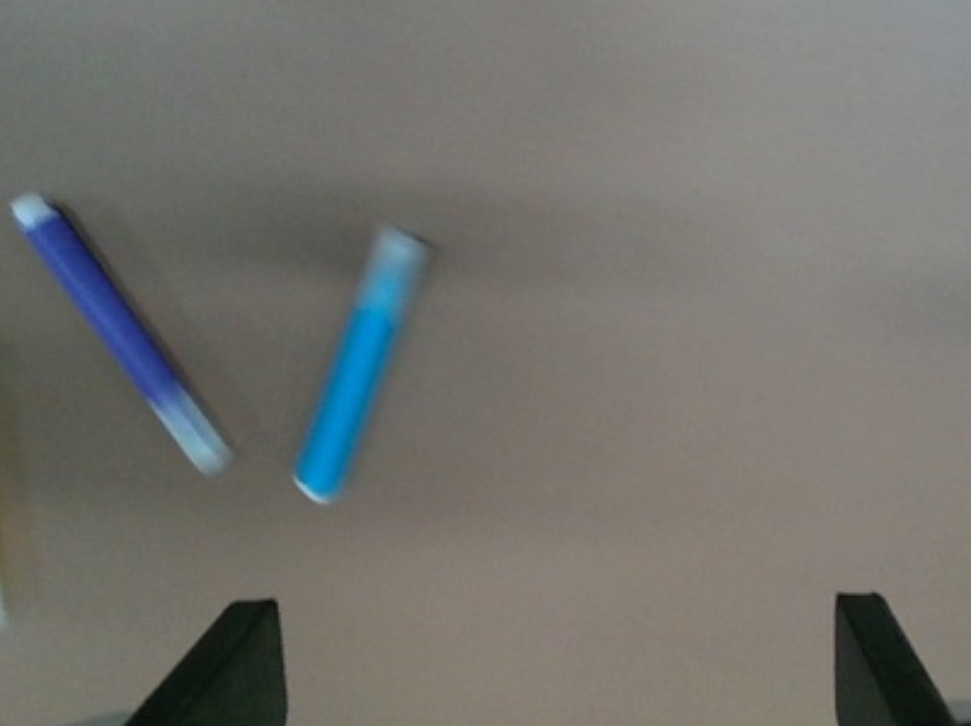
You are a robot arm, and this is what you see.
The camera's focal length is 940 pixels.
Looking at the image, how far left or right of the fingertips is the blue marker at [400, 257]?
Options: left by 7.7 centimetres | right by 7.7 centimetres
left by 7.7 centimetres
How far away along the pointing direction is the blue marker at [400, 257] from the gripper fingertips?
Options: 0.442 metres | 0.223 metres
0.223 metres
